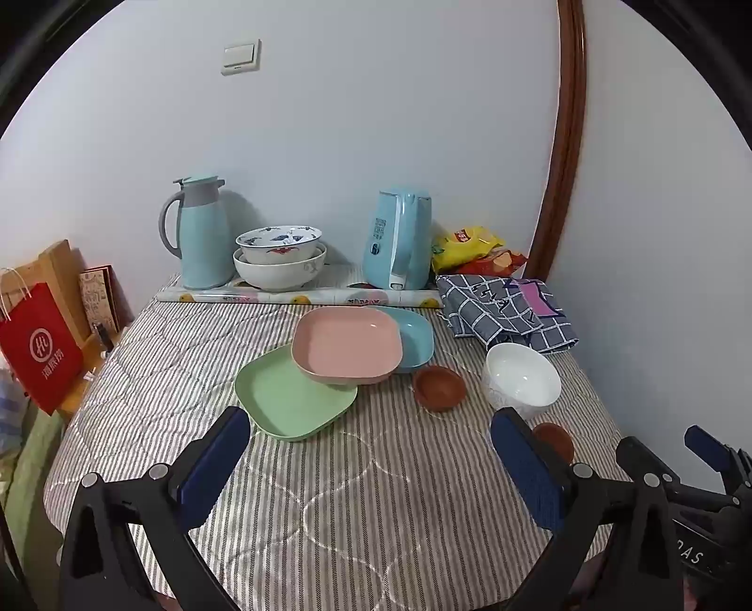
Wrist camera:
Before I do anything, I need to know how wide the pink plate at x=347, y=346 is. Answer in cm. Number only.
14.5

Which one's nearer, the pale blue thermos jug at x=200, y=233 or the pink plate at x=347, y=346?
pink plate

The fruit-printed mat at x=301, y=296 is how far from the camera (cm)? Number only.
52.5

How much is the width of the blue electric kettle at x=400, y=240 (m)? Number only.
0.130

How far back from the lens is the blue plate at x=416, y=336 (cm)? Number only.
47.7

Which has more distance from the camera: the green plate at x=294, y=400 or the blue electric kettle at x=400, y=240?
blue electric kettle

